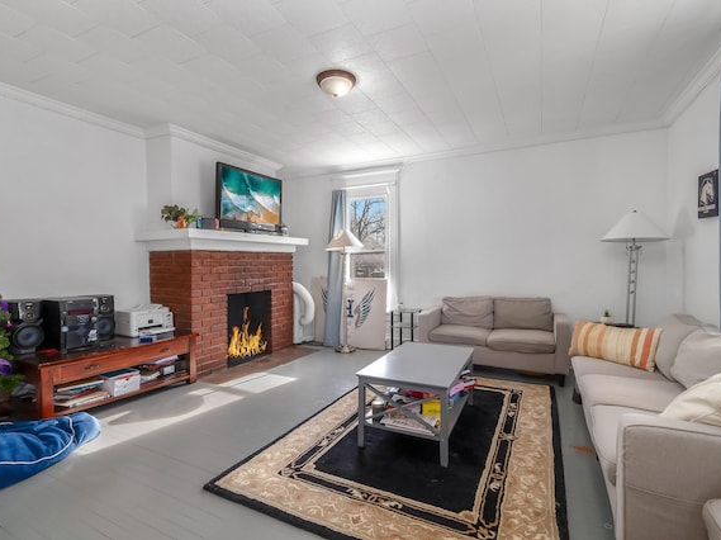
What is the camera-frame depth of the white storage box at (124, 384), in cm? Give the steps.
Edge pixels: (102, 386), (141, 378)
Real size across the view ≈ 31.9 cm
Apparent size = √((141 - 102)² + (386 - 378)²) = 40 px
Focal length ≈ 360 px
Distance = focal length × real size / apparent size = 360 × 31.9 / 40 = 287.1 cm
